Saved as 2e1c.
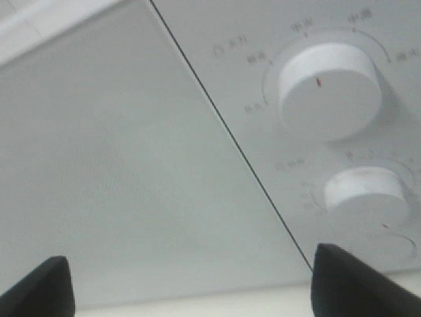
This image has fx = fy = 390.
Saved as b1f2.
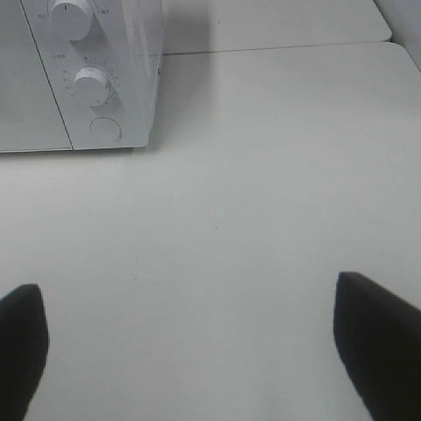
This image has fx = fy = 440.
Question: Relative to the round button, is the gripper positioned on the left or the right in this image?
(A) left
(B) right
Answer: B

